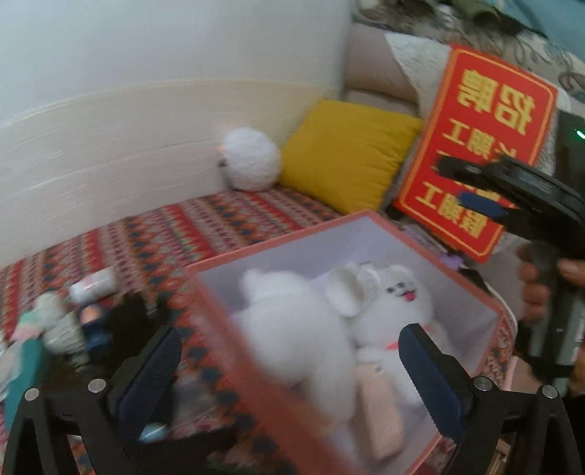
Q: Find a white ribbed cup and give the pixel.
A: I don't see any white ribbed cup in this image.
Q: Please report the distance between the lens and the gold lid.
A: I can't tell, because I don't see any gold lid.
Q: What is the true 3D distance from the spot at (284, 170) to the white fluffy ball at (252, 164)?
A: Best guess: 124 millimetres.
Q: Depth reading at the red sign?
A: About 501 millimetres.
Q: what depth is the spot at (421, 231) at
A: 663 millimetres from the camera.
